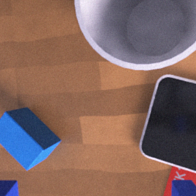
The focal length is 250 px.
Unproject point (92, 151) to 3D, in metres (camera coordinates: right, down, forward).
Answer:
(-0.006, 0.052, 0.242)

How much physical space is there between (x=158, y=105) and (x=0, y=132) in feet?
0.464

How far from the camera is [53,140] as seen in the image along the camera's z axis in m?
0.239

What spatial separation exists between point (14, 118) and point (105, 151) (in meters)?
0.088

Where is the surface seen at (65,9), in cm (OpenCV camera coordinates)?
(-3.1, -8.3, 23.8)

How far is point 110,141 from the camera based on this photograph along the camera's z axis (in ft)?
0.774

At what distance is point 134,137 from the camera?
22.9 centimetres

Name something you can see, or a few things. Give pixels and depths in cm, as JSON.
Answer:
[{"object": "cup", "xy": [149, 4], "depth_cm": 21.3}, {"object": "block", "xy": [24, 136], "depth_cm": 21.9}]

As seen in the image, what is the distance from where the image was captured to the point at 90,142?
24.2 centimetres

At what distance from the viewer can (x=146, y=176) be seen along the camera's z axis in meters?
0.229

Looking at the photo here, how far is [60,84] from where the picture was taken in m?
0.246

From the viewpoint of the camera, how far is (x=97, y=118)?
0.780 feet

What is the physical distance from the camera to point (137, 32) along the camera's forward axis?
0.712ft
